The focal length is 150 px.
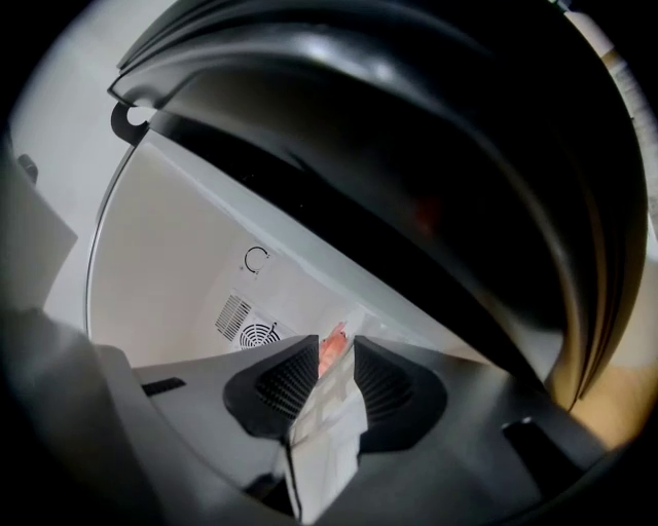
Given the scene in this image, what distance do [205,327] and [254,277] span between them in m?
0.155

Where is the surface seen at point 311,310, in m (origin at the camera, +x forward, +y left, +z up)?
(0.246, 0.036, -0.079)

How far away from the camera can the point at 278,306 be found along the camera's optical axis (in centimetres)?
24.6

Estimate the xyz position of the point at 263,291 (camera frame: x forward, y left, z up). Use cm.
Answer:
(24.6, 11.6, -4.8)

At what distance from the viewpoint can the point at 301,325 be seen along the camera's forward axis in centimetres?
24.5

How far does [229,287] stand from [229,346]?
11.7cm

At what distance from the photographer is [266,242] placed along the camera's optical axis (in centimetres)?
24.4

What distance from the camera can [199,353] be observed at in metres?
0.239

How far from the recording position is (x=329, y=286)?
245 millimetres

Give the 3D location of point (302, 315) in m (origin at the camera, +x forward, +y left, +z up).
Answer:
(0.246, 0.050, -0.088)

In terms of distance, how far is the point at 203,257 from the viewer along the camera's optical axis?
23.5 centimetres

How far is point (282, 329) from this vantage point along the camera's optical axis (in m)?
0.242

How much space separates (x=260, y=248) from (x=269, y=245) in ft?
0.058

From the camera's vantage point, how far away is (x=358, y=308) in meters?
0.247

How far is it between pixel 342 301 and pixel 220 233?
0.243 metres

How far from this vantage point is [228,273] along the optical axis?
0.802 feet

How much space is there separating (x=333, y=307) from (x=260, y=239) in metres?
0.164
